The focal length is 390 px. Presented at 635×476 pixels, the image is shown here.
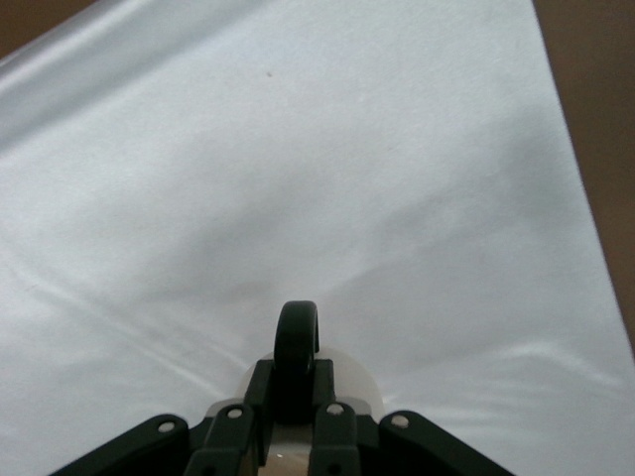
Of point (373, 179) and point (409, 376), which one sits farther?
point (409, 376)

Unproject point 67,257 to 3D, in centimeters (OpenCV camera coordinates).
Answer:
(-18.0, 1.3, 27.2)

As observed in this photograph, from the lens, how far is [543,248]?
253 mm

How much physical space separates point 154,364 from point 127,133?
0.17 meters

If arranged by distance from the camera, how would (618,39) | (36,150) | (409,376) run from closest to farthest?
(618,39) < (36,150) < (409,376)

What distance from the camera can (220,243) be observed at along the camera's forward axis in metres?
0.26

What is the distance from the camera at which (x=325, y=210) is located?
0.826 feet

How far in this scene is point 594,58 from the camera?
0.708 feet

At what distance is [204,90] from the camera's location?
23.1cm

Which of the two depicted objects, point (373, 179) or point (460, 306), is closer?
point (373, 179)

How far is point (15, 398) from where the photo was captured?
12.38 inches

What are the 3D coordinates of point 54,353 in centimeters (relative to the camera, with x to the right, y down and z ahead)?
(-21.0, 9.0, 30.0)

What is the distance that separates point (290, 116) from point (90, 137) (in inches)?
5.10

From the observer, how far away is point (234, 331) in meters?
0.29

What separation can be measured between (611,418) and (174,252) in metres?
0.35

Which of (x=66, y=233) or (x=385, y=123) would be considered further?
(x=66, y=233)

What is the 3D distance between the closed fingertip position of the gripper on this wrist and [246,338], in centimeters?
13.2

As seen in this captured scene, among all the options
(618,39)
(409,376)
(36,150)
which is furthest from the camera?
(409,376)

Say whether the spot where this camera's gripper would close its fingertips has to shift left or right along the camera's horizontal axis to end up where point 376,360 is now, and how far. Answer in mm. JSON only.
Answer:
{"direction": "right", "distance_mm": 53}

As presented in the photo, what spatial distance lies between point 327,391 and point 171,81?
20.0 centimetres

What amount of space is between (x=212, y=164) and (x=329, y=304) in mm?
125

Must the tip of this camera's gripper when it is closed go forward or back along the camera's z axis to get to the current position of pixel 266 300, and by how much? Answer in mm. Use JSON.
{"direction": "forward", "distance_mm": 112}

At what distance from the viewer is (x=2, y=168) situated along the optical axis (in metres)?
0.25

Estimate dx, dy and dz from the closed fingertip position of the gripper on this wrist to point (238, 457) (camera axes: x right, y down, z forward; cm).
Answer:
(-0.8, -0.8, -7.4)

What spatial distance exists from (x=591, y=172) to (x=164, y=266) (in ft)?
0.94

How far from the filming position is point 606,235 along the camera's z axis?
0.816 feet

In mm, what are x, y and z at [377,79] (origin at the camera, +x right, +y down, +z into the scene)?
(34, -94, 224)
